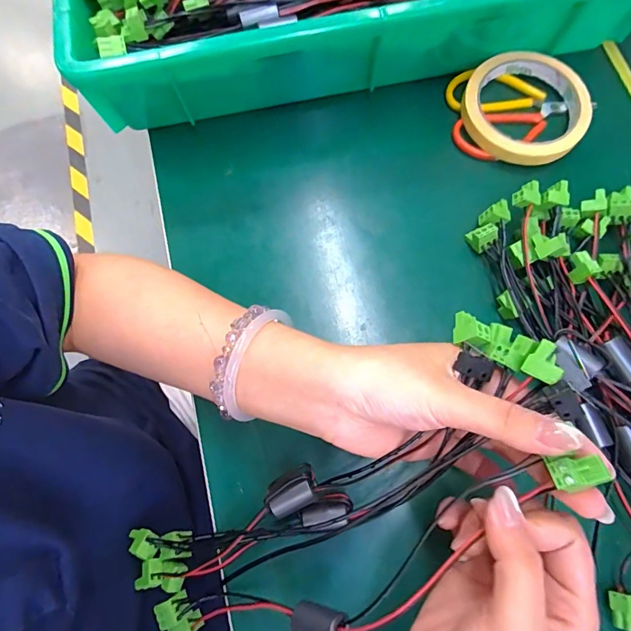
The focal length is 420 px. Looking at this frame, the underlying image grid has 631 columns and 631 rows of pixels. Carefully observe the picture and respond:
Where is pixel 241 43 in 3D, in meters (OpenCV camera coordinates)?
(-0.048, -0.177, 0.272)

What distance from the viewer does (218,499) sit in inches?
10.77

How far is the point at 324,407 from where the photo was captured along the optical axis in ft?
0.66

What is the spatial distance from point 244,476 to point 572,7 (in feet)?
1.31

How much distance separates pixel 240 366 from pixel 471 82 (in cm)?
28.7

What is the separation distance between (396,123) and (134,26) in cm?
20.5

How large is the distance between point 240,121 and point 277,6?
0.281 ft

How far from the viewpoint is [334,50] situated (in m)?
0.29

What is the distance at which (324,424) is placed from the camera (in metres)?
0.21

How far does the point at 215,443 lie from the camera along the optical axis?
283mm

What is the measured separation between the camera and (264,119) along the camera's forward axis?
0.35 meters

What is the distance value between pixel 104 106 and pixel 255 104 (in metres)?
0.11

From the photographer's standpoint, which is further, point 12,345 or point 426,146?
point 426,146

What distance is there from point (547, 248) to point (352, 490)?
200mm

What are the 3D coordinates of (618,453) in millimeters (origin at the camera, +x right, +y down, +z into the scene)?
(186, 85, 256)

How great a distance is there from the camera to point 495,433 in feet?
0.57

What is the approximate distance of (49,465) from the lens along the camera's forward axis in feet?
0.75

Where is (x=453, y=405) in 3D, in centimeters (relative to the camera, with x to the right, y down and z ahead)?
(6.0, 3.9, 18.1)

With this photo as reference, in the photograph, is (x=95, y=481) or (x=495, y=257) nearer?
(x=95, y=481)

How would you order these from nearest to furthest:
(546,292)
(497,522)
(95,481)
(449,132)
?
1. (497,522)
2. (95,481)
3. (546,292)
4. (449,132)

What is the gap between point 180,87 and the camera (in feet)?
1.02

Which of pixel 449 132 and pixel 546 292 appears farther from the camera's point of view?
pixel 449 132

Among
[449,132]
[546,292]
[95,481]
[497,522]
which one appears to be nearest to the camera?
[497,522]
